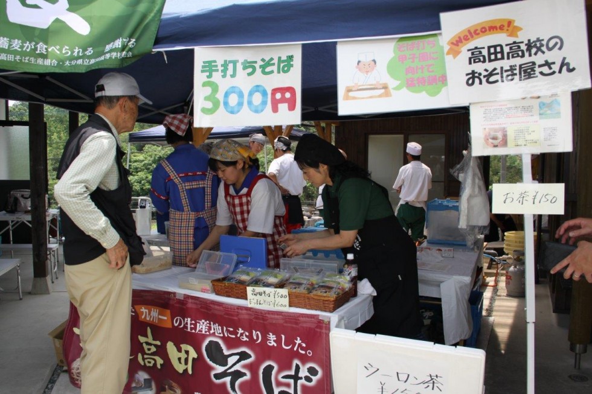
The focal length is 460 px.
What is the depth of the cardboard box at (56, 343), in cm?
340.0
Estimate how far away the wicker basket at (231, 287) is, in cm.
245.3
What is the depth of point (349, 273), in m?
2.455
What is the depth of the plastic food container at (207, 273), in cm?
277.7
